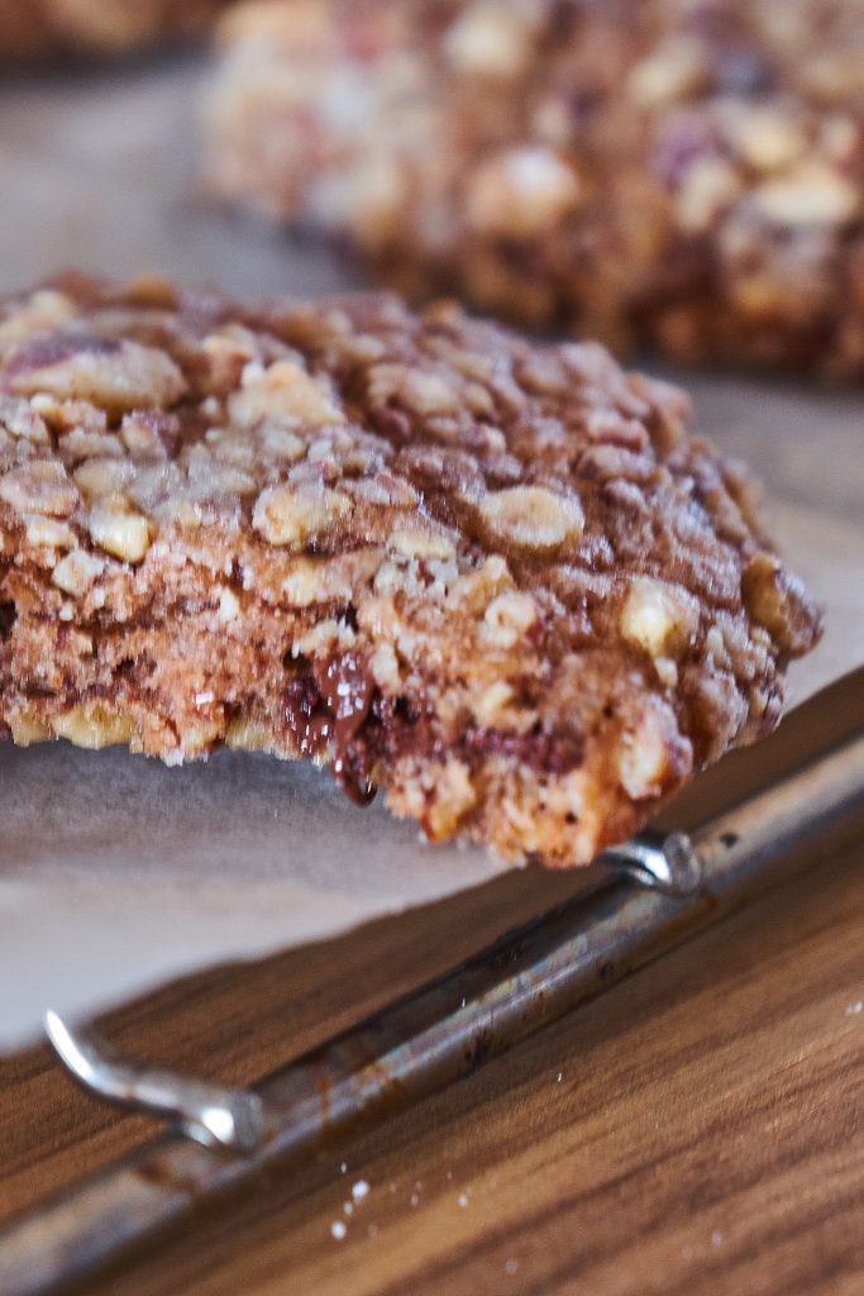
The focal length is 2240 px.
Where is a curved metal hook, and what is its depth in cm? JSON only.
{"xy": [160, 1089], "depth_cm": 13.3}
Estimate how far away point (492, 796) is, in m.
0.144
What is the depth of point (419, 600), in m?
0.147
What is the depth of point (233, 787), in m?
0.154
